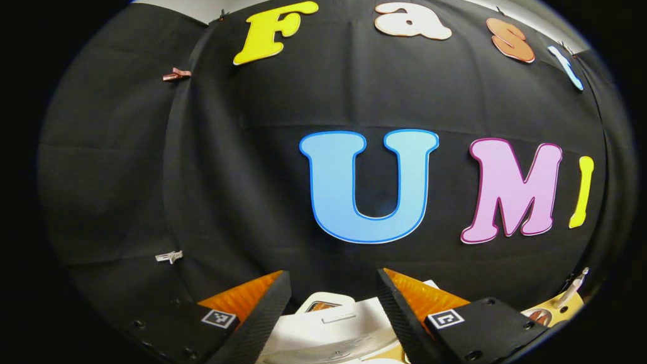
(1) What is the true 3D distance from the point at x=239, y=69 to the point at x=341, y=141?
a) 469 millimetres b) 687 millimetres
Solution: a) 469 millimetres
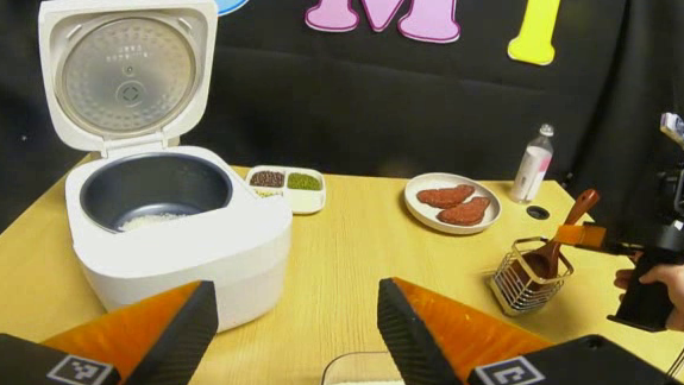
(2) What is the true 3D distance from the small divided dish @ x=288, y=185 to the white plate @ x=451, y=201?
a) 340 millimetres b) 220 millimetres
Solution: a) 340 millimetres
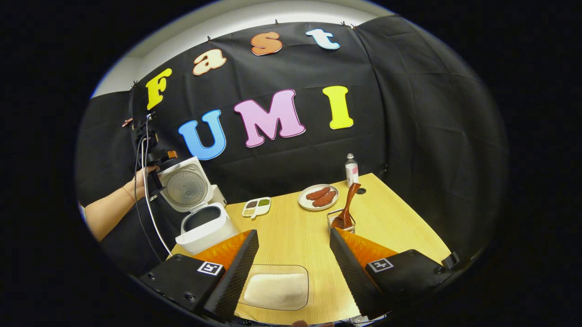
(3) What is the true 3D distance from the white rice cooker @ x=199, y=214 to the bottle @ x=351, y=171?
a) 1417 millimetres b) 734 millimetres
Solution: b) 734 millimetres
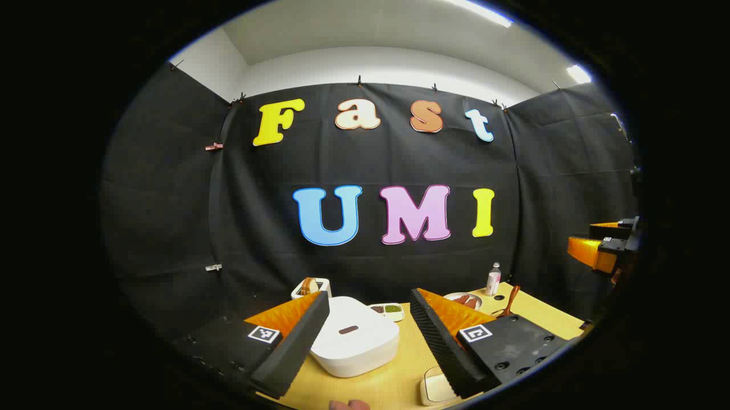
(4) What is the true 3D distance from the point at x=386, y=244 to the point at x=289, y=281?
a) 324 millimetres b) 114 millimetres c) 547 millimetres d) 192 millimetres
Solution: c) 547 millimetres
